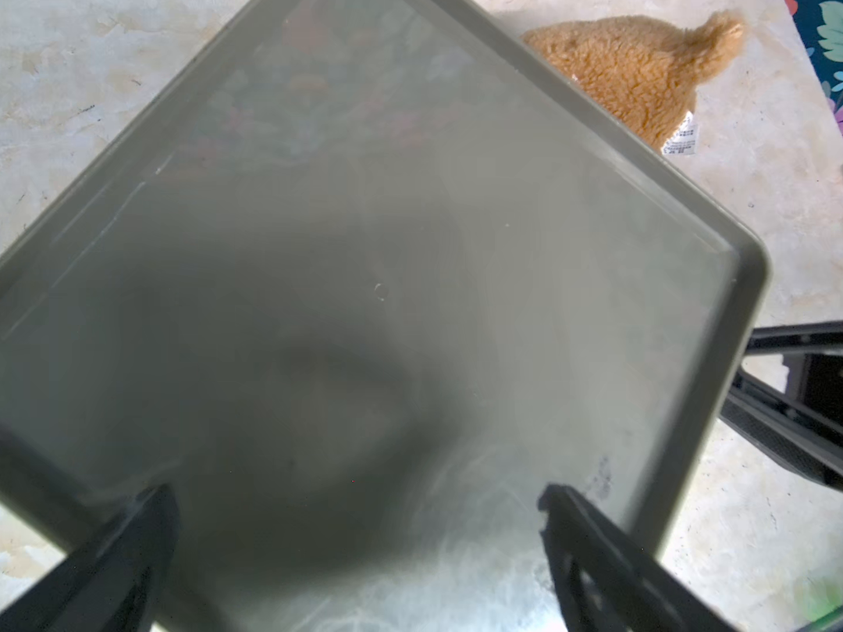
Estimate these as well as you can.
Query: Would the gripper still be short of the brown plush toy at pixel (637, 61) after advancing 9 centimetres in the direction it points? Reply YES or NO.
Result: YES
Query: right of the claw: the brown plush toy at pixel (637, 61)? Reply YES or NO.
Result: YES
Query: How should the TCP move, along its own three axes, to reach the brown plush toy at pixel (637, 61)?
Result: right by 17.5 centimetres, then up by 9.6 centimetres, then forward by 22.1 centimetres
